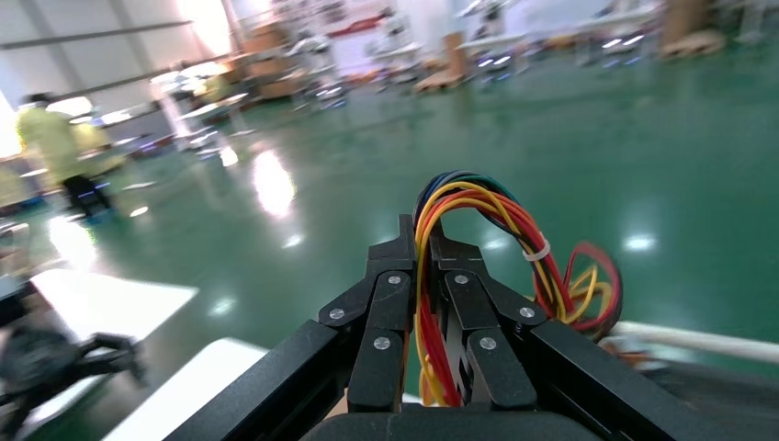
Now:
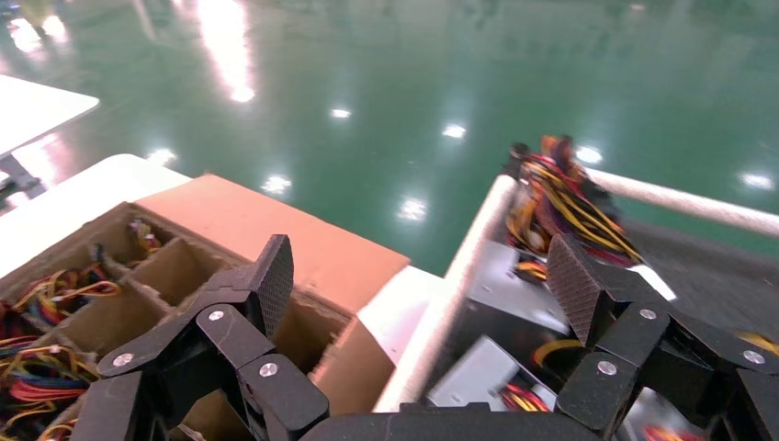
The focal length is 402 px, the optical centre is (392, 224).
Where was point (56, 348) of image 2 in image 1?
out of view
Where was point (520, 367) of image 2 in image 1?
out of view
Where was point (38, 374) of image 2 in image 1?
out of view
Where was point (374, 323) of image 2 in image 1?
out of view
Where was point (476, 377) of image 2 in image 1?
out of view
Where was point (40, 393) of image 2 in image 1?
out of view
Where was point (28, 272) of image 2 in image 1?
out of view
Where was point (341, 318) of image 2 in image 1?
out of view
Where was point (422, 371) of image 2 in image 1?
out of view
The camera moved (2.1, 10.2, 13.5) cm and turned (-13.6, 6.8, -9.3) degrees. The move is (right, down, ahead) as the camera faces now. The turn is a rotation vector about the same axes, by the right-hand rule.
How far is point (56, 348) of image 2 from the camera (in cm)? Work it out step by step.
Match in image 1: out of view, so can't triangulate
Depth by eye ≈ 40.1 cm
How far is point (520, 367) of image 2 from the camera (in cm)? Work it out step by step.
Match in image 1: out of view, so can't triangulate
Depth by eye ≈ 28.3 cm
